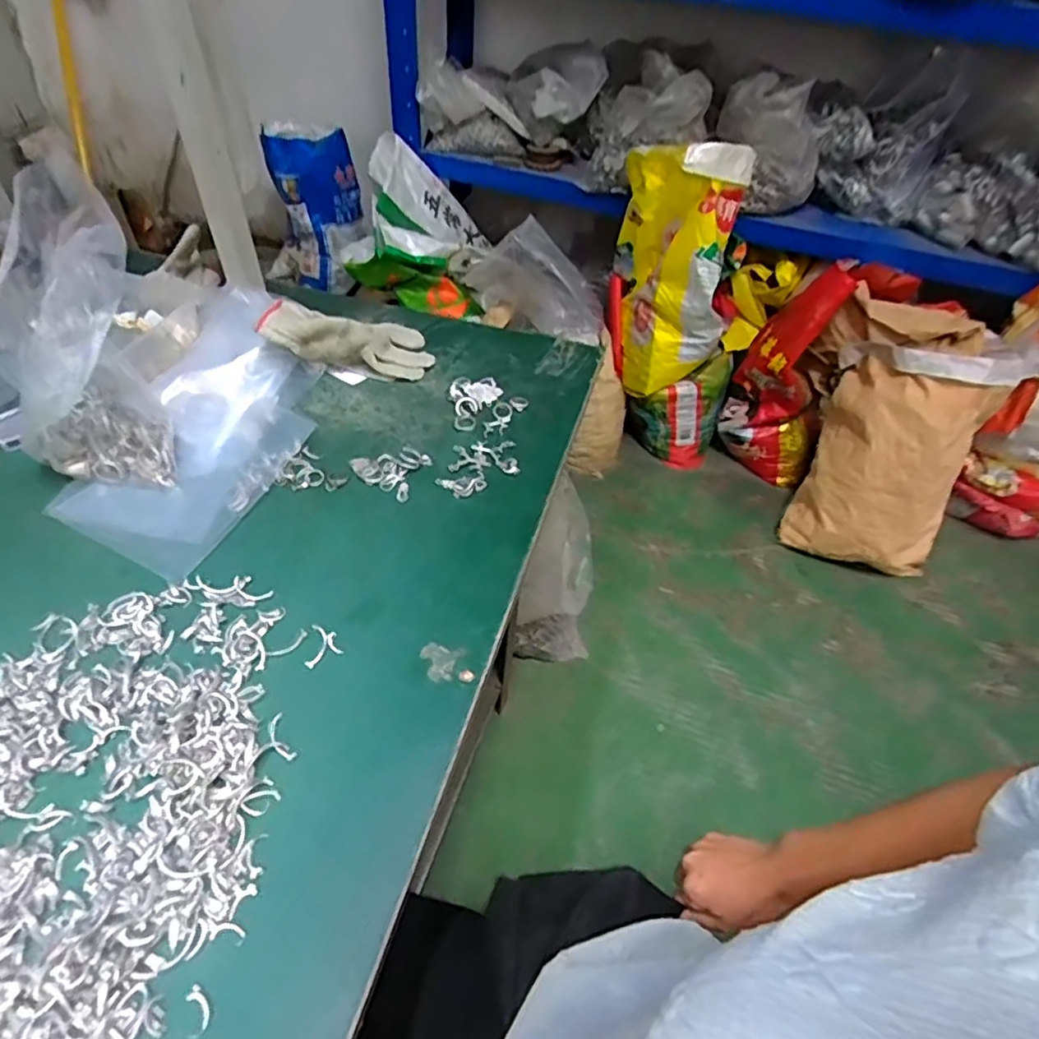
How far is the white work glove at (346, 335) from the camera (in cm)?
68.8
